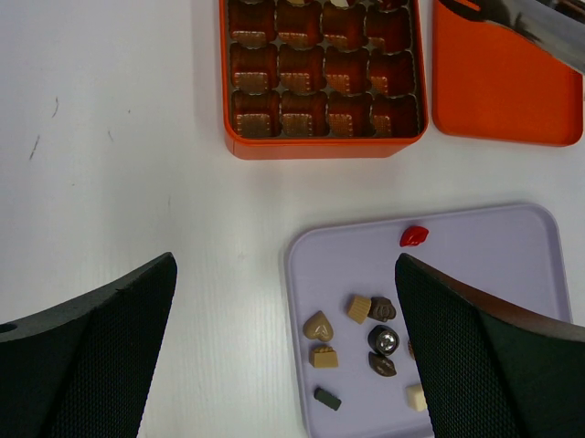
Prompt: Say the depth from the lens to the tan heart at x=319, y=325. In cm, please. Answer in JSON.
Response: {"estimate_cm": 34.3}

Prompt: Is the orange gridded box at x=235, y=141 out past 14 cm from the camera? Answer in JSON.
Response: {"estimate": true}

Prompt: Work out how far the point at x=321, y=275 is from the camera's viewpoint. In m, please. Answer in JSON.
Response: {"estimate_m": 0.355}

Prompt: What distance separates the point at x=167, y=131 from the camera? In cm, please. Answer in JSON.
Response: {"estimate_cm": 34.0}

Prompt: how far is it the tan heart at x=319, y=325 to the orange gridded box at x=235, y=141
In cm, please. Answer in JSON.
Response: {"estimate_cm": 18.7}

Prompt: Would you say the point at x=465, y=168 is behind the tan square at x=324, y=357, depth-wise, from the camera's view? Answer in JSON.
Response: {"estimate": true}

